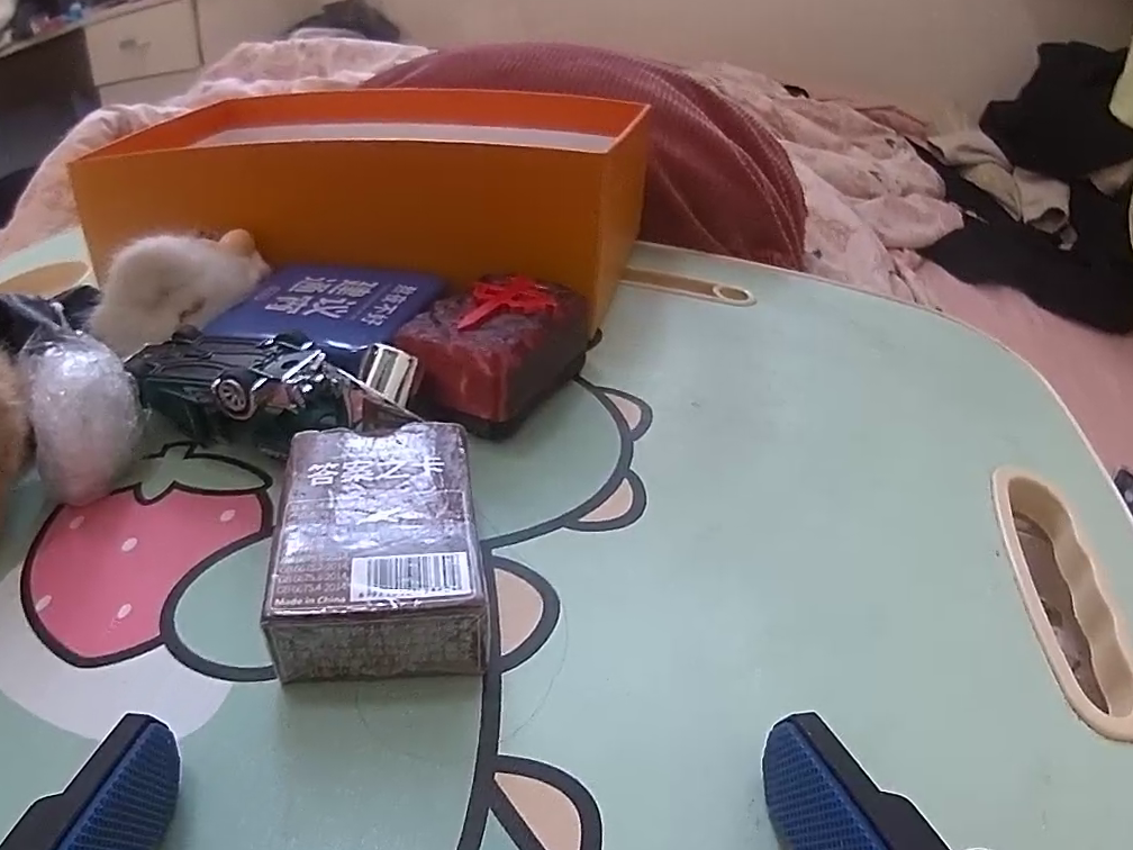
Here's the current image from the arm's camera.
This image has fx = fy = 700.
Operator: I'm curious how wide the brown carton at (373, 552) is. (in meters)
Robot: roughly 0.039 meters
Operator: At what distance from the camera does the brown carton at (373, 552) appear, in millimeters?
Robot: roughly 126 millimeters
